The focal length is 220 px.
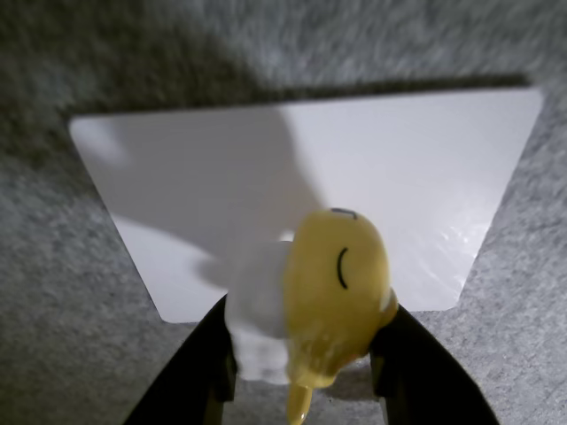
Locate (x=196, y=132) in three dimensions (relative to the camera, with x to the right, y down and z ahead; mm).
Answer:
(-39, -39, 105)

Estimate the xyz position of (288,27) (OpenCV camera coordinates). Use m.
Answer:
(0.004, -0.074, 0.087)

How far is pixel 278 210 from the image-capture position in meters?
0.125

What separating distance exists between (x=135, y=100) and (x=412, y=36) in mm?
123

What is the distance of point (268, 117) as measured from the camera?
0.103m

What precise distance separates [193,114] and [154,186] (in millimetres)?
45

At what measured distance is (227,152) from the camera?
0.361ft

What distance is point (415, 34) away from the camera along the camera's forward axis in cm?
8.8

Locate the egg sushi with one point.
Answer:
(336, 291)

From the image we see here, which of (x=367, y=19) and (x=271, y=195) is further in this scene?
(x=271, y=195)

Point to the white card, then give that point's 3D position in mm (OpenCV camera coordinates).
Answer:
[266, 168], at (-6, -23, 114)

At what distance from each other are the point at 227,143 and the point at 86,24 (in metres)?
0.071

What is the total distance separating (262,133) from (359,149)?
49 millimetres

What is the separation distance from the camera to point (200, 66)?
9.3cm

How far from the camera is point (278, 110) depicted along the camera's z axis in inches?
3.98

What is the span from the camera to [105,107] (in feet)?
0.329

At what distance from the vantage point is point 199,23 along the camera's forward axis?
0.086 meters
